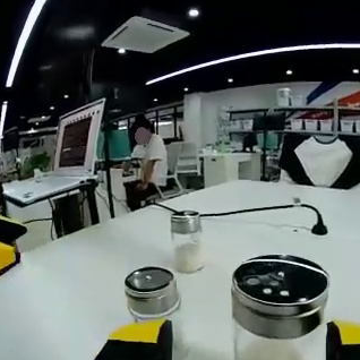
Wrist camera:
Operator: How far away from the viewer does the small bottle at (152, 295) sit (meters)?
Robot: 0.163 meters
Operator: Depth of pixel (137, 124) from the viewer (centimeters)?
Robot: 239.3 centimeters
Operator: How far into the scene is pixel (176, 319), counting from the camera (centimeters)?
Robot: 17.2 centimeters
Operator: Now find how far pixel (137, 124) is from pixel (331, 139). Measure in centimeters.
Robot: 182.6 centimeters
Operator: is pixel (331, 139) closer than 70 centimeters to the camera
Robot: no
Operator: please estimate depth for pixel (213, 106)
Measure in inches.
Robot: 242.6 inches
